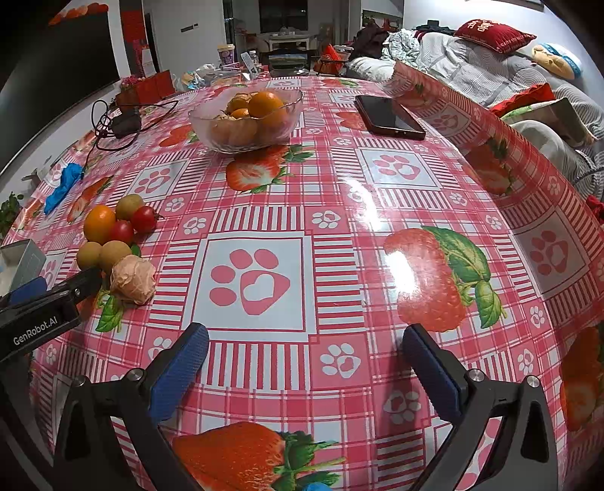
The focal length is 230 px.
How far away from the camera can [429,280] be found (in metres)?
0.130

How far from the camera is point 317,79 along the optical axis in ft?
1.418

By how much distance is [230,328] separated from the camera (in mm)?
115

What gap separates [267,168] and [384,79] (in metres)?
1.640

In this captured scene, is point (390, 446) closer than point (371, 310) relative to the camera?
Yes

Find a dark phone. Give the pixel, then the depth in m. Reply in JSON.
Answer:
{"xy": [389, 117], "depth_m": 0.264}

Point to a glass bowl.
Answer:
(245,113)

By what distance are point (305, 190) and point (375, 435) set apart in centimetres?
17.0

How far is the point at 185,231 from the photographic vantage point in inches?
6.16

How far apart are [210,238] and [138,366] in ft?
0.317

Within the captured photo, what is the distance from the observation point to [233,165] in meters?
0.206

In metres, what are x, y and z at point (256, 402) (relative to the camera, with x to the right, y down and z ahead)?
(-0.023, 0.068, 0.093)

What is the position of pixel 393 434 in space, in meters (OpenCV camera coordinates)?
(0.042, 0.084, 0.081)

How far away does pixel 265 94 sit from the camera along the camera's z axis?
0.178 metres

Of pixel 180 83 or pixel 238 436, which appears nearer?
pixel 238 436

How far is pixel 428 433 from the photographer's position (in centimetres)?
7.9

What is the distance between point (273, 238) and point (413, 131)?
0.234 meters

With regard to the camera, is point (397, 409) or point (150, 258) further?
point (150, 258)

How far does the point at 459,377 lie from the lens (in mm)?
61
